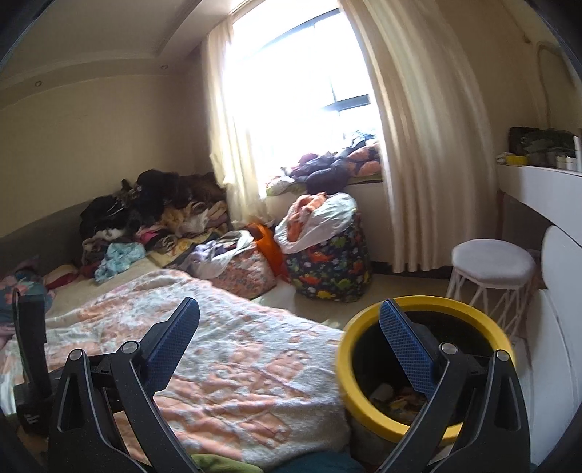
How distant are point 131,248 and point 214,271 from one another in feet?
2.14

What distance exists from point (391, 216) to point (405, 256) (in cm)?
25.6

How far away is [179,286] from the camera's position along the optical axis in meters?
0.66

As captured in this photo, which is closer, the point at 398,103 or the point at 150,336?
the point at 150,336

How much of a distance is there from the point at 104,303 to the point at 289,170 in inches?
74.07

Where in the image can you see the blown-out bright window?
(291, 95)

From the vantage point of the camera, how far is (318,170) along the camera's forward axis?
1539 mm

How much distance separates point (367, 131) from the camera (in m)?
1.41

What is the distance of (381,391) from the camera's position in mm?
356

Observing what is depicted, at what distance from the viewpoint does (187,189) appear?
1.71m

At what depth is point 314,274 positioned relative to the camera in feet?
4.09

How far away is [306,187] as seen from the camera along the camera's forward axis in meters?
1.61

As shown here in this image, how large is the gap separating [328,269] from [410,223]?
1.732ft

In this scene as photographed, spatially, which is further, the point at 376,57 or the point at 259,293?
the point at 259,293

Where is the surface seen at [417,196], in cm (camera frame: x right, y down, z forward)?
(68.7, -23.2, 105.4)

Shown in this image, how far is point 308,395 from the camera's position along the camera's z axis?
251 millimetres

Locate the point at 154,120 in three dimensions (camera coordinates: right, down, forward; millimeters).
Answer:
(-1661, -1450, 2075)

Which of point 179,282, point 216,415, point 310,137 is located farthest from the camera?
point 310,137
